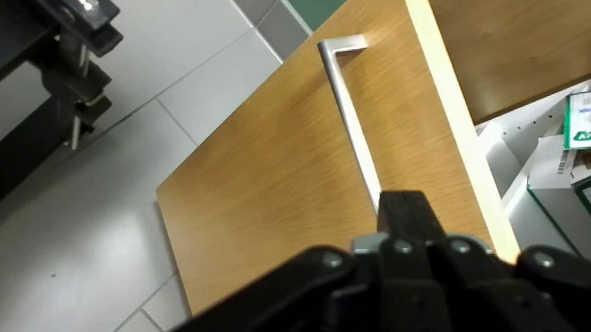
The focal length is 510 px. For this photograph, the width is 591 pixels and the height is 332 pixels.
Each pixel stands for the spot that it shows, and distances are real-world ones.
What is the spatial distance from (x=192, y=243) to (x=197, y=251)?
0.067 feet

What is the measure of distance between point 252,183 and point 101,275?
44.5 cm

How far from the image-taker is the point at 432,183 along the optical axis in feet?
1.10

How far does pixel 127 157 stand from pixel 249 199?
0.45 meters

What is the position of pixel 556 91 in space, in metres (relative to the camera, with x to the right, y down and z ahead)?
(0.416, -0.119, 0.799)

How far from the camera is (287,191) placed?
1.525 feet

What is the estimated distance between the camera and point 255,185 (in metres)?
0.51

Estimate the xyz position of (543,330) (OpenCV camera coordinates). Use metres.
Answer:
(0.044, 0.029, 0.088)

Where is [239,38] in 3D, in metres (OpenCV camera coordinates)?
(-0.121, -0.279, 1.108)

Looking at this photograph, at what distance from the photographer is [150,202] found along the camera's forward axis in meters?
0.90

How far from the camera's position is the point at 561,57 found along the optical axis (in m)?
0.71

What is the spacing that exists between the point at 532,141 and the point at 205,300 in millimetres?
577

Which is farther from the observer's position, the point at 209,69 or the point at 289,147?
the point at 209,69

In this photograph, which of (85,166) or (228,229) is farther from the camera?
(85,166)

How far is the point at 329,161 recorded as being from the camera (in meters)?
0.40

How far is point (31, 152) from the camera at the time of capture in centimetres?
80.2

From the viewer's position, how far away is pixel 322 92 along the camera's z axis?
1.309 feet

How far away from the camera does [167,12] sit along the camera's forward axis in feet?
3.45

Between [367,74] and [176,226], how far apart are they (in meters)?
0.46

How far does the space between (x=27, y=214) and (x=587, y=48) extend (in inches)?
34.06

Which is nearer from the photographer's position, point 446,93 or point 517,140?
point 446,93

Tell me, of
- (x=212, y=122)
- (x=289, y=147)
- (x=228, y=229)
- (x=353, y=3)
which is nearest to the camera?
(x=353, y=3)

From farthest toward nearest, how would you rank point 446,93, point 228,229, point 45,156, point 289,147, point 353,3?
point 45,156 → point 228,229 → point 289,147 → point 353,3 → point 446,93
